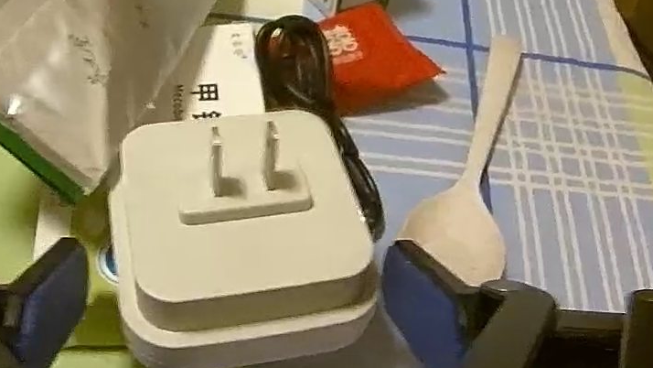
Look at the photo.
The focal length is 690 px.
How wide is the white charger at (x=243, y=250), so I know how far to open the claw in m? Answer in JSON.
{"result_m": 0.061}
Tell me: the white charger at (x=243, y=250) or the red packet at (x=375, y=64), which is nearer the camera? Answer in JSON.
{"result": "white charger"}
